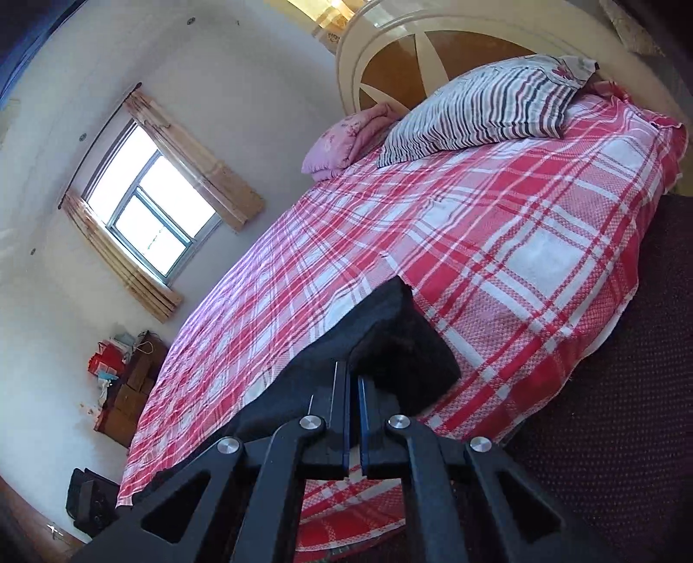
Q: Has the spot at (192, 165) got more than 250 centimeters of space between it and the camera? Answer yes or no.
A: no
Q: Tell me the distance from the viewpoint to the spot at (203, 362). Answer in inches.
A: 26.5 inches
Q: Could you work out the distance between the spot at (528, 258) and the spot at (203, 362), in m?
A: 0.785 meters
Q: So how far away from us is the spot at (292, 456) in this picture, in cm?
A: 6.2 centimeters
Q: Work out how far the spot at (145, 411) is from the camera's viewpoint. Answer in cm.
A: 82.4 centimeters
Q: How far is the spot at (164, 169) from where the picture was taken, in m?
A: 1.861 meters
